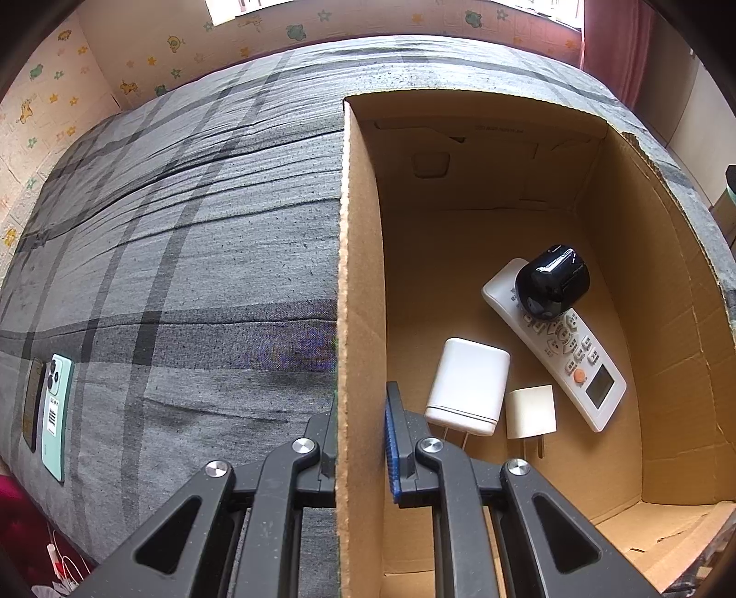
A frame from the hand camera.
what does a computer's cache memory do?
It keeps frequently used data close to the processor so it can be read faster.

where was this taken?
on a bed in a bedroom

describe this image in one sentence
A gripper reaches over the wall of an open cardboard box holding a remote, two white plug adapters and a glossy black cylinder, with two phones lying off to the left.

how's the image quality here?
Daylit and mostly sharp, with strong wide-angle distortion and dark corners.

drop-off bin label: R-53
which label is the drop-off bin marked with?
R-53

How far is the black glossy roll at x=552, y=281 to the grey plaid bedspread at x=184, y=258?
0.314 metres

